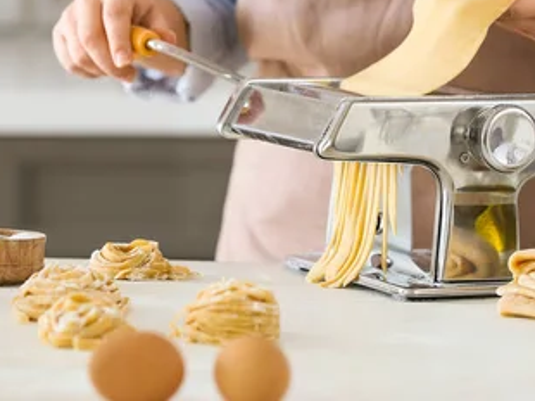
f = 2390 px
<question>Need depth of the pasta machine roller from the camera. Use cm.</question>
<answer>156 cm</answer>
